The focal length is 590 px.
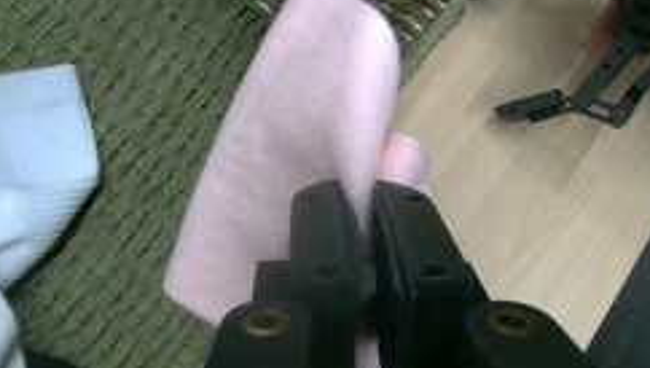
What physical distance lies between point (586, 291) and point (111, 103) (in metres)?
0.302

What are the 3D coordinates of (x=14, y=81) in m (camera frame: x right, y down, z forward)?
(-0.148, -0.049, 0.271)

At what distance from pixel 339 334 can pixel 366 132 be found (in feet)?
0.123

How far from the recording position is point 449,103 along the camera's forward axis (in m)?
0.365

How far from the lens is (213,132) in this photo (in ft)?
1.006

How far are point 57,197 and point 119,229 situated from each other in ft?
0.115

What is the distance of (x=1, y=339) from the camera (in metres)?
0.225

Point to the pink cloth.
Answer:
(296, 124)

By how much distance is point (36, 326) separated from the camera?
0.854 ft

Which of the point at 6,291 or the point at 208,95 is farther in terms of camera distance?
the point at 208,95

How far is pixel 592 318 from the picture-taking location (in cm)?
36.5

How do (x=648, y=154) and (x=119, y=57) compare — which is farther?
(x=648, y=154)

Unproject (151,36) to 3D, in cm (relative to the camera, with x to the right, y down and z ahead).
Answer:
(-9.2, -7.8, 30.7)

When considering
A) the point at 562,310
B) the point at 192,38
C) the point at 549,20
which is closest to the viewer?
the point at 192,38

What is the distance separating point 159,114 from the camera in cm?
30.0

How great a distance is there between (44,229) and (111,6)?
125mm

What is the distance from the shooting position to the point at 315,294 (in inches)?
2.93

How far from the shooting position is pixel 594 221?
381 millimetres
